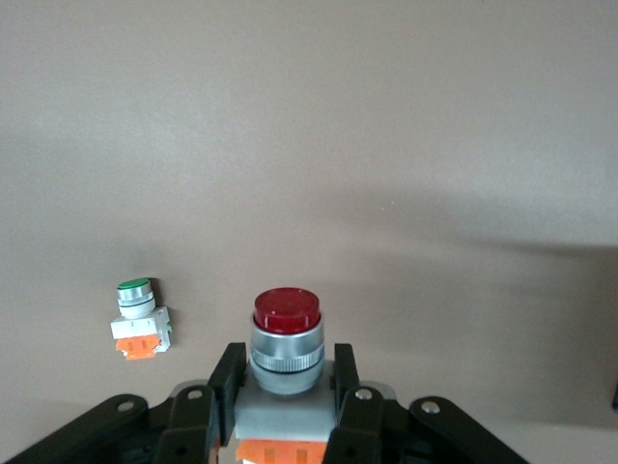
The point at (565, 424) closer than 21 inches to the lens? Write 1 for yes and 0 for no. 1
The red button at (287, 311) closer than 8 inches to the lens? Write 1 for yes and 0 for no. 1
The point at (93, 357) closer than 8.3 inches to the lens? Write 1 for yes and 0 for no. 0
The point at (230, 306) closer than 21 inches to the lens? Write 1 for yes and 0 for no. 1
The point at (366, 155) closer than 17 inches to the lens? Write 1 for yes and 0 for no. 1
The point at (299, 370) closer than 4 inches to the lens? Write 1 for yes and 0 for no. 0
